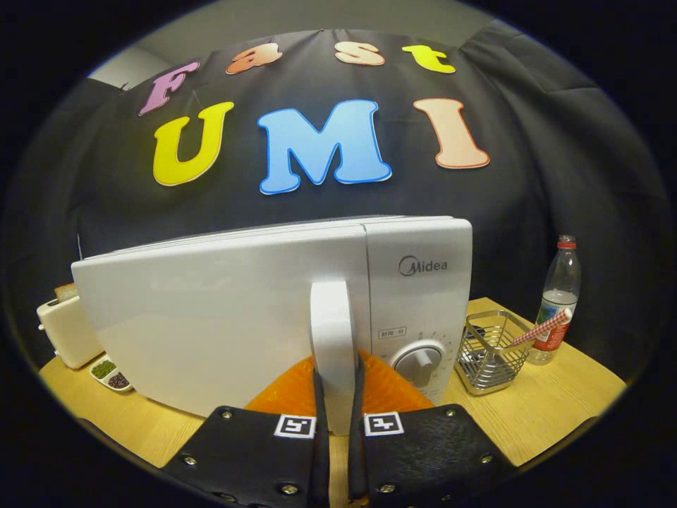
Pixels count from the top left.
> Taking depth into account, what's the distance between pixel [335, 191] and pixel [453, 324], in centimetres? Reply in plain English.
Going straight from pixel [335, 191] to pixel [453, 324] covers 47.7 centimetres.
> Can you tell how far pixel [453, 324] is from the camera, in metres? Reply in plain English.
Seen from the camera, pixel [453, 324] lies at a depth of 0.132 metres.
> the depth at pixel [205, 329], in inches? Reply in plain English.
Pixel [205, 329] appears at a camera distance of 5.0 inches.
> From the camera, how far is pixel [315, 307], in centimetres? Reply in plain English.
Along the camera's viewing axis, pixel [315, 307] is 10.6 centimetres out.
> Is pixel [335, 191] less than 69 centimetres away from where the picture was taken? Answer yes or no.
yes
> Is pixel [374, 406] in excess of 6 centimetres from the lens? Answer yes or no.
yes
